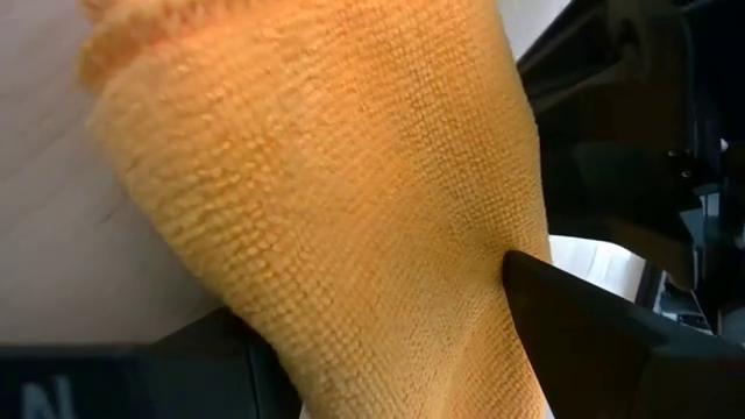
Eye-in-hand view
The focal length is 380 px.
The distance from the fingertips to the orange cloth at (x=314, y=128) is 0.053 m.
